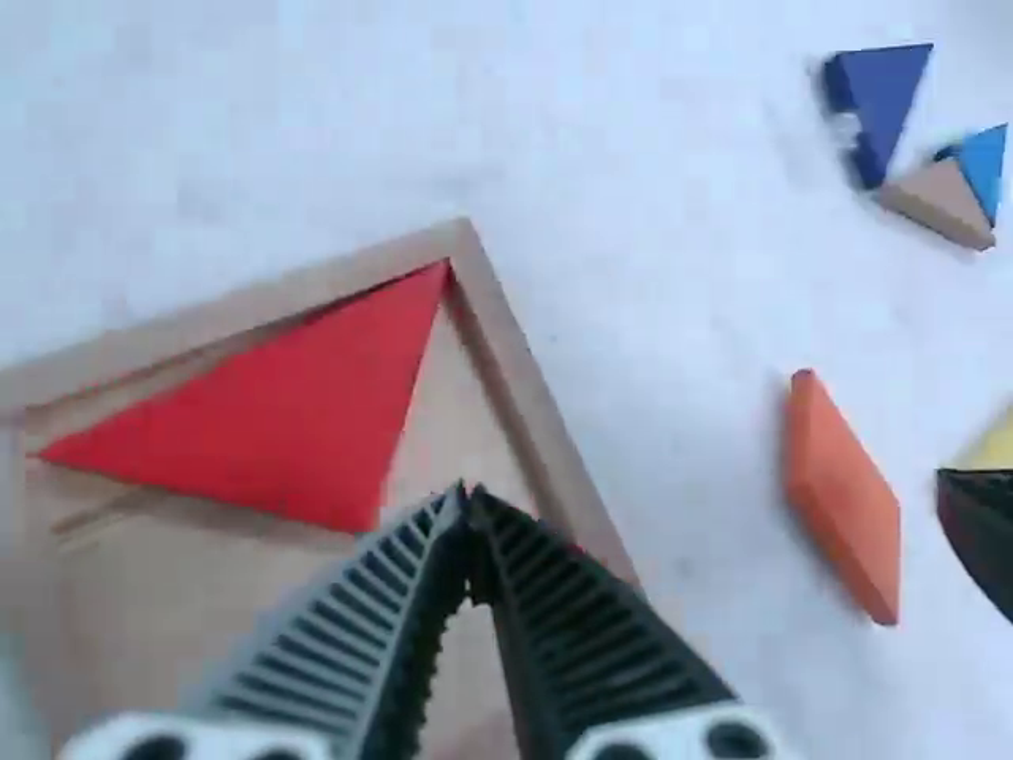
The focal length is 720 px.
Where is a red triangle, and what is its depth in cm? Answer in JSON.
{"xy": [268, 421], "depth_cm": 14.9}
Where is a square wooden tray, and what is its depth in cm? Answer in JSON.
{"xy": [529, 404], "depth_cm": 17.0}
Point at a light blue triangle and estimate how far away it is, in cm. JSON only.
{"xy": [985, 165], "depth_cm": 22.5}
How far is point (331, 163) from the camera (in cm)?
17.0
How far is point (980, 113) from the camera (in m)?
0.233
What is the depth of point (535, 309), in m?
0.178
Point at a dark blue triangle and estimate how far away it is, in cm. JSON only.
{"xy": [879, 94], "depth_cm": 21.7}
